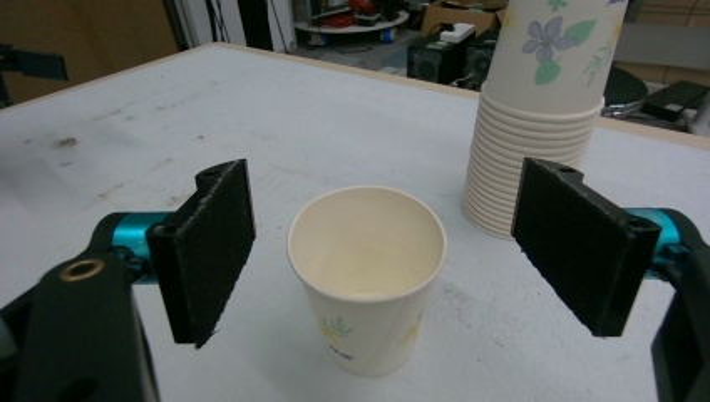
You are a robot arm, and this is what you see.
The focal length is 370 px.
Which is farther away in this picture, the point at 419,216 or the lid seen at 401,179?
Can't see any lid.
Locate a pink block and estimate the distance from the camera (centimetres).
Not in the image.
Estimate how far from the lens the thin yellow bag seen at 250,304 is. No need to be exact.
No thin yellow bag visible.
Need depth of the point at 102,173 from the camera. No need to be exact.
About 36 centimetres.
